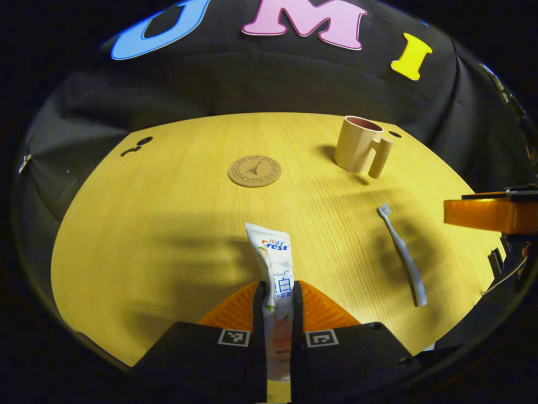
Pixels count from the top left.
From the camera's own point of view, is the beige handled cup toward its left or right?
right
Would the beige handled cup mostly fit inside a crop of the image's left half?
no
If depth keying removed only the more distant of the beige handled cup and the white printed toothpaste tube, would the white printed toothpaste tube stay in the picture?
yes
